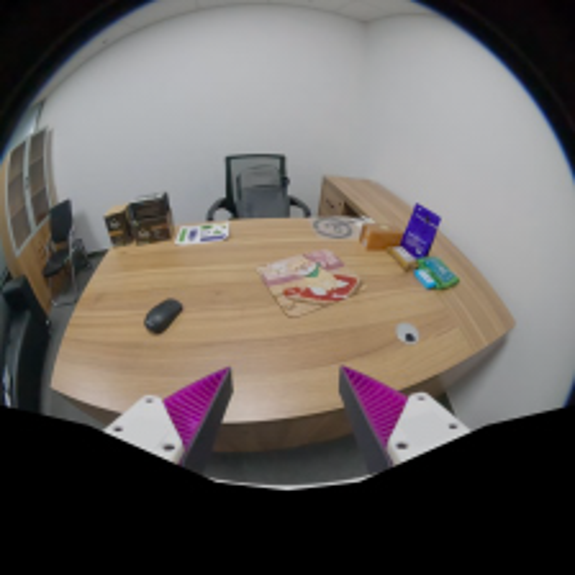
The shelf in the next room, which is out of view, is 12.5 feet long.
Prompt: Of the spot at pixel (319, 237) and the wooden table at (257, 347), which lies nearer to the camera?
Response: wooden table at (257, 347)

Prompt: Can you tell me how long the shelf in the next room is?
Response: The shelf in the next room is 12.5 feet long.

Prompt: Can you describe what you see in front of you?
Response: I see a wooden office desk with a computer mouse, a colourful flat mat and several small boxes and packets on it, with chairs and pale walls around it and two gripper fingers in the foreground.

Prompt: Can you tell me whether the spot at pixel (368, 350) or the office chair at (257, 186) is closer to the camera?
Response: spot at pixel (368, 350)

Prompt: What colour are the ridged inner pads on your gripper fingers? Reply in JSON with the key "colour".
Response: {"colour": "magenta"}

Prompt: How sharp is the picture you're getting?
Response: It is a little soft and low in resolution, but the main objects can still be made out.

